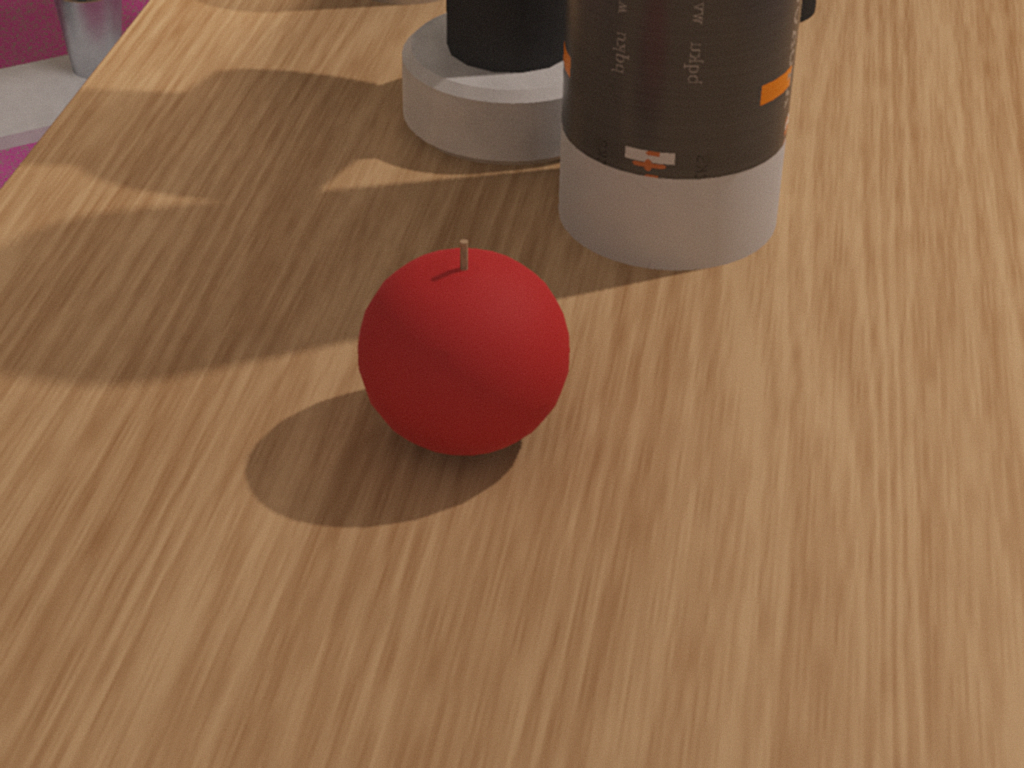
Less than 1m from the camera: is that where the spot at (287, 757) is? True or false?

True

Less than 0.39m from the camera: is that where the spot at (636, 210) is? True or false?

False

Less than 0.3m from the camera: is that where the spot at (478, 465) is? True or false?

False

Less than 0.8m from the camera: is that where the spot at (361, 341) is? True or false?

True

